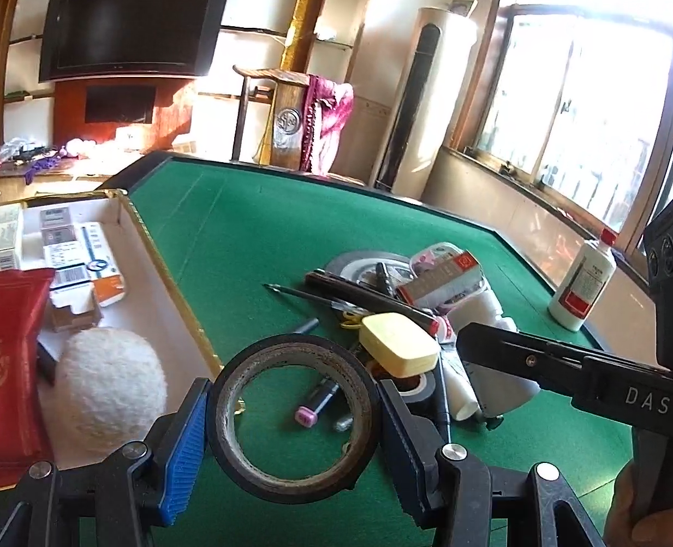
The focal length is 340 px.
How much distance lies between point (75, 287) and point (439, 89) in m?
2.08

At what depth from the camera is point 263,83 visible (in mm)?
1916

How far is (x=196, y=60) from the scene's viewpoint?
162.6 centimetres

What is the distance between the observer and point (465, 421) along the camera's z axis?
9.83 inches

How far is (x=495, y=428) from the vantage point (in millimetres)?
250

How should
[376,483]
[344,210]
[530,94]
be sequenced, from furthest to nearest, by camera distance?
[530,94] → [344,210] → [376,483]

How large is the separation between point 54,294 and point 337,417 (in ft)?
0.72

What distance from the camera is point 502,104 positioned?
5.808ft

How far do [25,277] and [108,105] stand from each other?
90.18 inches

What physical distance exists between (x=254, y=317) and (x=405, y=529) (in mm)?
207

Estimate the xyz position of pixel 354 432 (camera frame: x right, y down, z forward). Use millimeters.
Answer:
(7, 50, 99)

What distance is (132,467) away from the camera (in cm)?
5.8

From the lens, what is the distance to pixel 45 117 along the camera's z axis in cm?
153.5

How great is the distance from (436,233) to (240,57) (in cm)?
191.2

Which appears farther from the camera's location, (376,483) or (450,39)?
(450,39)

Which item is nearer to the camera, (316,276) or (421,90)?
(316,276)

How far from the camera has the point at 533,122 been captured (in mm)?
1518

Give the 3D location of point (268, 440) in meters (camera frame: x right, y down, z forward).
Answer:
(-0.041, 0.104, 0.188)

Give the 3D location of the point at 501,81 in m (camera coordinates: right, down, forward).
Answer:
(1.106, -1.264, 1.745)

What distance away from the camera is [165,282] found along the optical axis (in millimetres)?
224

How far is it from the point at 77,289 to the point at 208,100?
215.4 cm

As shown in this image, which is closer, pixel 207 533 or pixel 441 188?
pixel 207 533

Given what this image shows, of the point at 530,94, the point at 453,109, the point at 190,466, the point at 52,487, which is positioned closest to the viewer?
the point at 52,487
